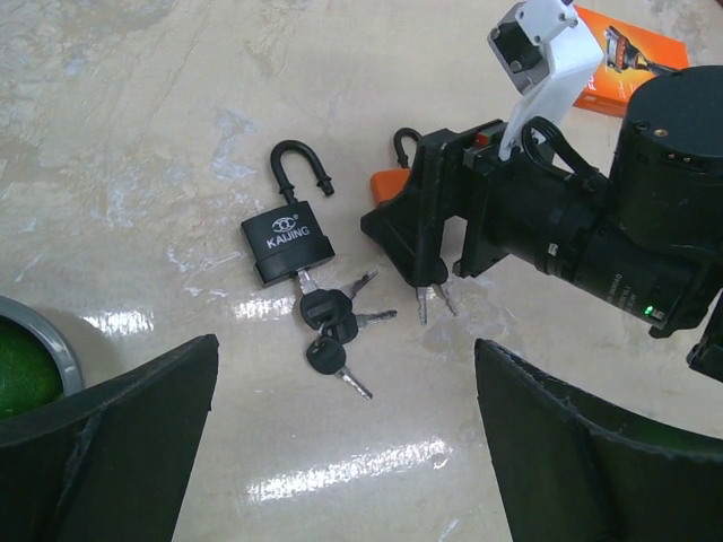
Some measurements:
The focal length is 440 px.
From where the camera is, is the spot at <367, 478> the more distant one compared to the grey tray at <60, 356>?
yes
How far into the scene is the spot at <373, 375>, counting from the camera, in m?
0.343 m
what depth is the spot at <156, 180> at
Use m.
0.313 m
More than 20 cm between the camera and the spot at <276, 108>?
yes
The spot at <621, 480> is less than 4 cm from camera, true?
no
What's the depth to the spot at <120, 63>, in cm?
31.8 cm
